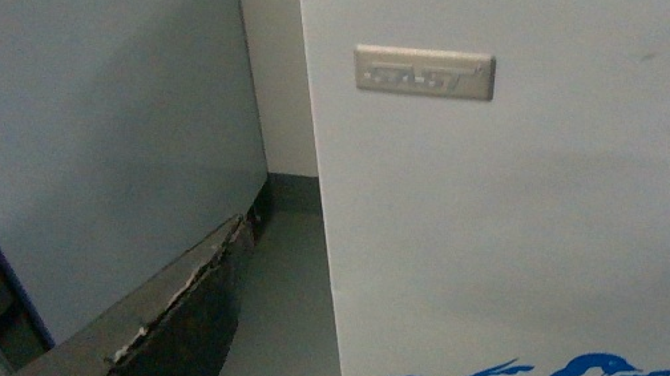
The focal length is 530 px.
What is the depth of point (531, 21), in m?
0.254
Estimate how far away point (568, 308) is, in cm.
34.8
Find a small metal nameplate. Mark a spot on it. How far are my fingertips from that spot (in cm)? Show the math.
Where the fingertips would meet: pixel (460, 239), depth ~ 10.2 cm
Small metal nameplate: pixel (424, 72), depth ~ 27.8 cm
Ahead = object depth - fingertip depth = 27.8 - 10.2 = 17.6 cm
Right of the fingertips ~ -0.3 cm
Down from the fingertips ~ -5.0 cm
Straight-line distance = sqrt(ahead**2 + right**2 + down**2) = sqrt(17.6**2 + (-0.3)**2 + (-5.0)**2) = 18.3 cm
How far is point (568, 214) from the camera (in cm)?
30.8
